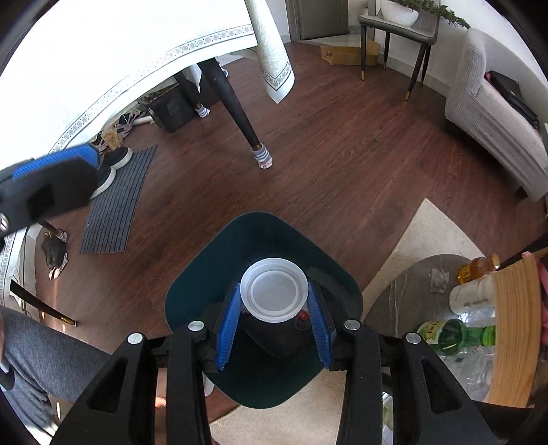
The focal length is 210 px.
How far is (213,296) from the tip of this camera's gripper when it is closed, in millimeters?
291

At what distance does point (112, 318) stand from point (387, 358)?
823 millimetres

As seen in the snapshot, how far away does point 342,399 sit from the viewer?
373mm

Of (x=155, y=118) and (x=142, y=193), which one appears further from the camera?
(x=155, y=118)

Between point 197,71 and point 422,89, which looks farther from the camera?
point 422,89

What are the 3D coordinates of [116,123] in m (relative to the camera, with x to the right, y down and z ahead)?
(-1.021, -0.701, 0.946)

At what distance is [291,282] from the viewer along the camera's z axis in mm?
126

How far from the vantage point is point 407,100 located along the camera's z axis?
0.823 m

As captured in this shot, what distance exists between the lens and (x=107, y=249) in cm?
65.8

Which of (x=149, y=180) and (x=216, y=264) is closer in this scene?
(x=216, y=264)

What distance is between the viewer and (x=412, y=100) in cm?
82.4

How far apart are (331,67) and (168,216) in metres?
1.318

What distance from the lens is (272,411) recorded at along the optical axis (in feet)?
1.253

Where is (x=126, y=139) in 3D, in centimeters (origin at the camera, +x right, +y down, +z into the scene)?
(-93.2, -57.7, 100.1)

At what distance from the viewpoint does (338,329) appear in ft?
0.251

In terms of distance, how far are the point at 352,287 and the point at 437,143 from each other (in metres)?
0.897

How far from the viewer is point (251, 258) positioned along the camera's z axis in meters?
0.403

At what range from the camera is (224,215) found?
25.29 inches

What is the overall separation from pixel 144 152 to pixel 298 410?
1231 millimetres

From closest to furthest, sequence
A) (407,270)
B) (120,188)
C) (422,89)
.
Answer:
(407,270) < (120,188) < (422,89)

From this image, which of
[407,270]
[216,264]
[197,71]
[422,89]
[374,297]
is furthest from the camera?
[422,89]

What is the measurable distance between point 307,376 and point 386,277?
389 mm

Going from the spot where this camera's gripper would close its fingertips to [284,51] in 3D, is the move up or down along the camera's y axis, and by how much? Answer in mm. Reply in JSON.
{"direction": "up", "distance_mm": 399}

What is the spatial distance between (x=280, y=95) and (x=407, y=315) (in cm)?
52.9

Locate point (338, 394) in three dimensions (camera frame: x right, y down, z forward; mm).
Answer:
(161, 402, 382)

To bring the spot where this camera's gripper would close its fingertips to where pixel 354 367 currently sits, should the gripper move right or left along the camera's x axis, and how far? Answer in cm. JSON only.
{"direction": "right", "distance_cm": 2.5}

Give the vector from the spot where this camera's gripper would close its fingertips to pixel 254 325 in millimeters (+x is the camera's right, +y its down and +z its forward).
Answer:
(-48, 196, 350)
